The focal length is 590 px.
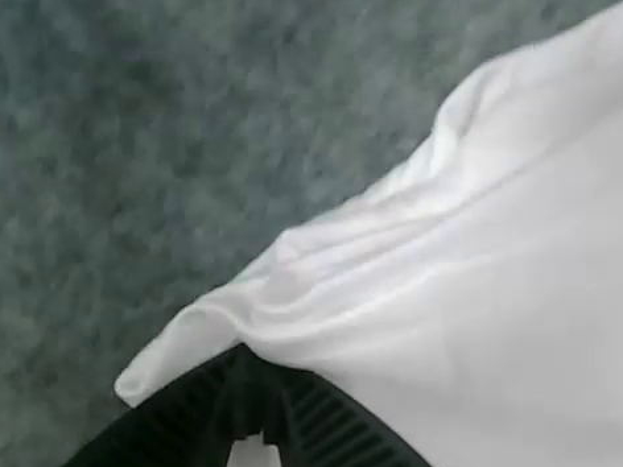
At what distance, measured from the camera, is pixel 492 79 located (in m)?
0.108

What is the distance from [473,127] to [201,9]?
2.03 inches

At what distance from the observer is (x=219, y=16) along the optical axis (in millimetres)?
103

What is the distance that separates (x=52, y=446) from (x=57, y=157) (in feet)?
0.204

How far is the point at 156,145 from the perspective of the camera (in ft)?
0.356

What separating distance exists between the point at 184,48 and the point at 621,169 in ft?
0.269

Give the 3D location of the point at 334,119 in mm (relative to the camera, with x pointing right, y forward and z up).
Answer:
(4, 108, 20)

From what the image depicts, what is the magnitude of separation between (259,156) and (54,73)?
1.48 inches

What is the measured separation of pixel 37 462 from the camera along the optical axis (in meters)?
0.126

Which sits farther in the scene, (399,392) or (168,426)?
(399,392)

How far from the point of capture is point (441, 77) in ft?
0.350

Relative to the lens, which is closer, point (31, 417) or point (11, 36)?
point (11, 36)

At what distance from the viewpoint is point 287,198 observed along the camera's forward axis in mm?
112

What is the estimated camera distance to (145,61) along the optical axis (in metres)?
0.104

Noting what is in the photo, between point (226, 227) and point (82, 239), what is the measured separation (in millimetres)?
27

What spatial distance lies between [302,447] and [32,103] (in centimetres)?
7.6

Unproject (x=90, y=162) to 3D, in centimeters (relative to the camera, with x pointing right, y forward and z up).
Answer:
(-4.0, 10.9, 1.3)

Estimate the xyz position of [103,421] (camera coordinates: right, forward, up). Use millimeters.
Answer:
(-44, 124, -40)

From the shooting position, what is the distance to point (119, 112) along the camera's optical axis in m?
0.106

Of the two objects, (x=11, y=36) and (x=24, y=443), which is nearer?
(x=11, y=36)

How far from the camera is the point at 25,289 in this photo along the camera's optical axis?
0.377 feet
